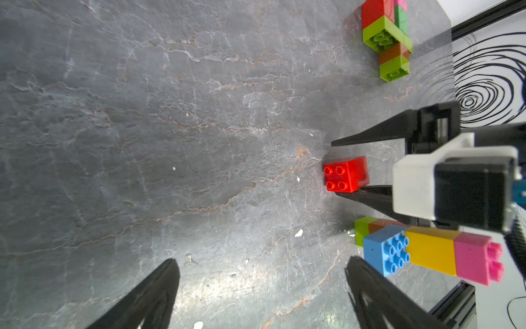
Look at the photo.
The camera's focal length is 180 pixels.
the blue brick at (x=386, y=243) lateral displacement from the jaws = Right 4.8 in
the red lego brick at (x=346, y=173) lateral displacement from the jaws = Right 3.6 in
the yellow brick at (x=431, y=247) lateral displacement from the jaws = Right 6.6 in
forward gap from the gripper tips along the tool axis to the red lego brick at (x=346, y=173) = 4.5 in
end effector approach distance the yellow brick at (x=431, y=247) = 2.6 in
